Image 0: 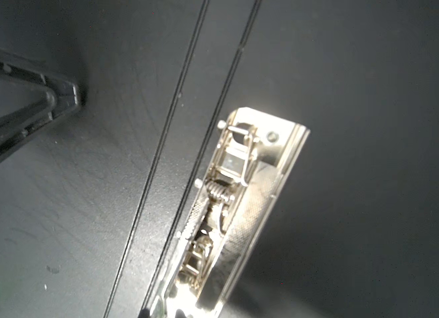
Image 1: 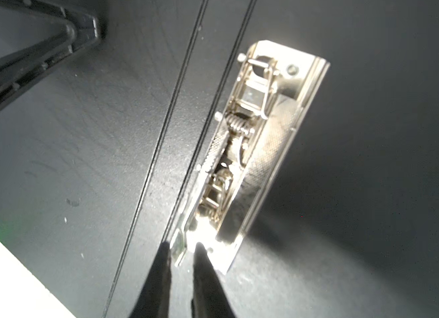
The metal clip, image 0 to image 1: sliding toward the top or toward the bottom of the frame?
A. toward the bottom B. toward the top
B.
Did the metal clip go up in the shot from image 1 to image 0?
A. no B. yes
A.
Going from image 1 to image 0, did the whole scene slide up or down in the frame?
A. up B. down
B.
